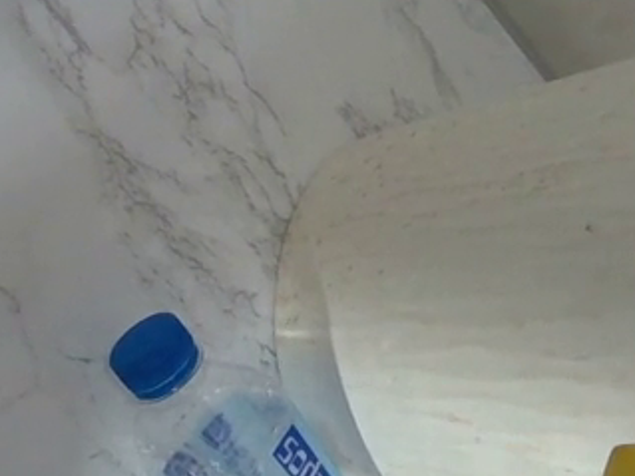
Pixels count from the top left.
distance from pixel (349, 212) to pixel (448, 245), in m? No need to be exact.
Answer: 0.07 m
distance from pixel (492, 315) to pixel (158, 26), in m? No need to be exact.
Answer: 0.19 m
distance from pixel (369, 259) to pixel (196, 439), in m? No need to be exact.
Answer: 0.11 m
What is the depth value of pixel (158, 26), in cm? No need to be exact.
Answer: 35 cm
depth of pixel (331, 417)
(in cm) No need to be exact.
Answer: 37 cm
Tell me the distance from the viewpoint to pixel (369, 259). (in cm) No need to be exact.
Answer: 36 cm
